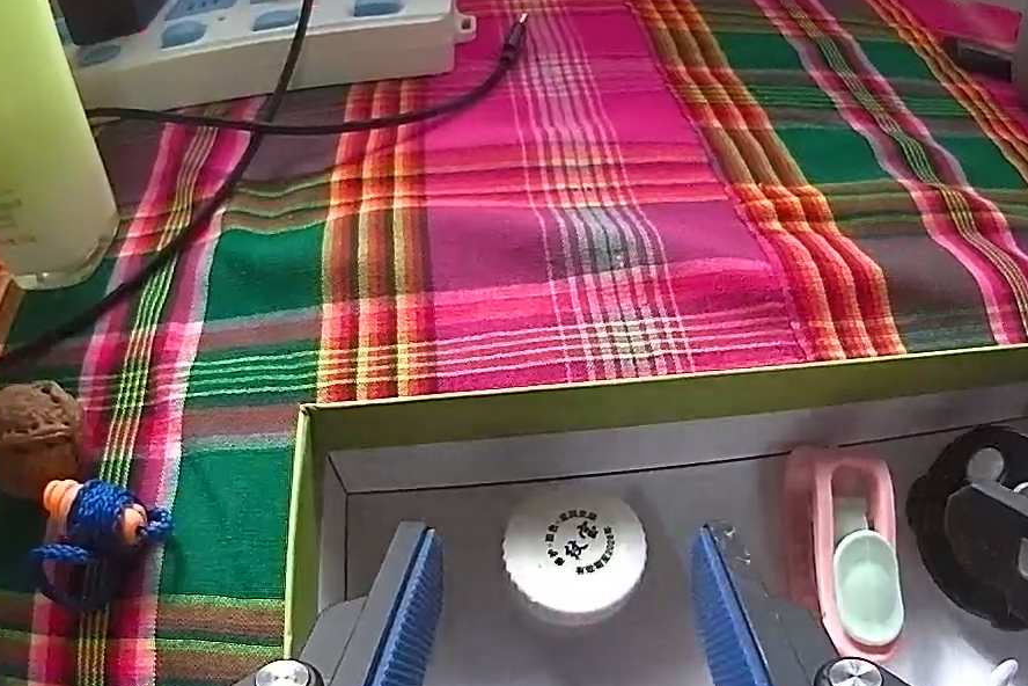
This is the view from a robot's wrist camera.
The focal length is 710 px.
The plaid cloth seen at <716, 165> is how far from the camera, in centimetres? Around 23.3 cm.
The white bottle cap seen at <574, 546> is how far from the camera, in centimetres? Around 12.9 cm.
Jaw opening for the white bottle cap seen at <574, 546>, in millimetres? Around 26 mm.
